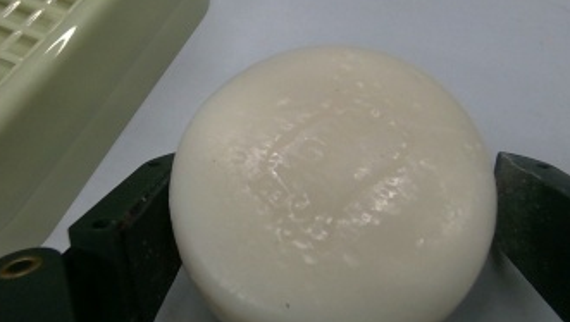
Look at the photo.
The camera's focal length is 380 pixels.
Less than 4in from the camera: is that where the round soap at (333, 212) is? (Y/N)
Y.
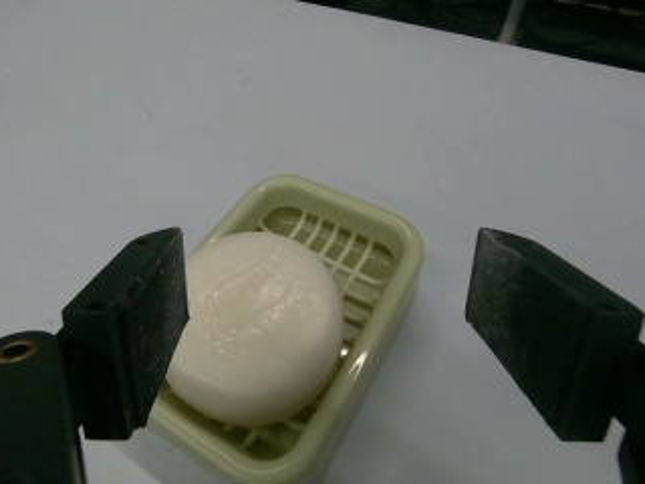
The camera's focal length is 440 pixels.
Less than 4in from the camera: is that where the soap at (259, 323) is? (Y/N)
N.
